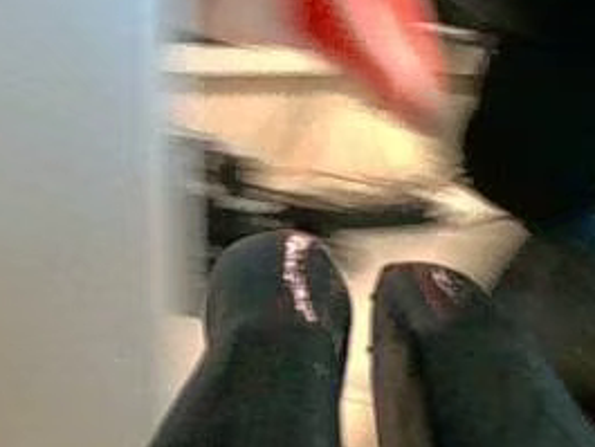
**how far away is the point at (546, 400) from the camera in this shot**
2.7 in

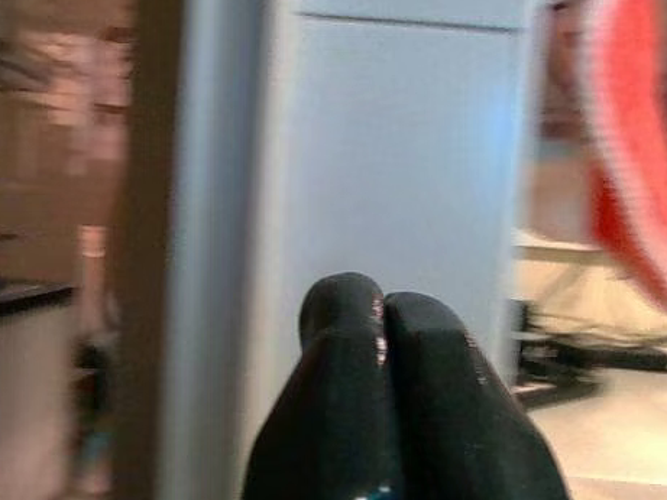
**how far away is the point at (398, 305) from the camera in this shot**
3.4 in

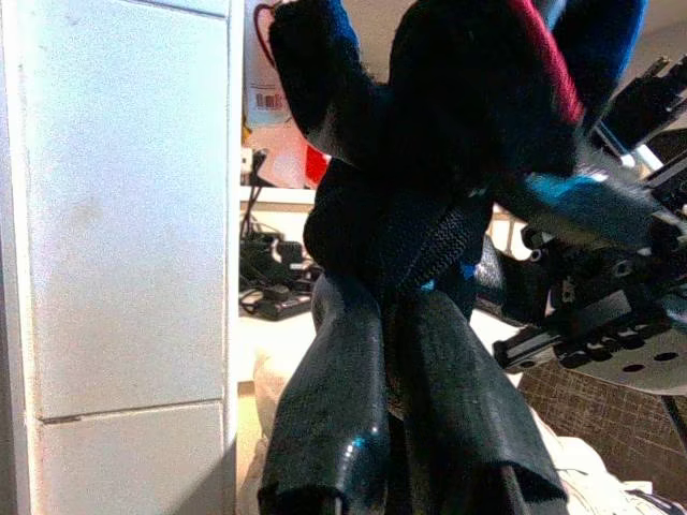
**how far away is the point at (346, 201) from the camera in this shot**
4.2 in

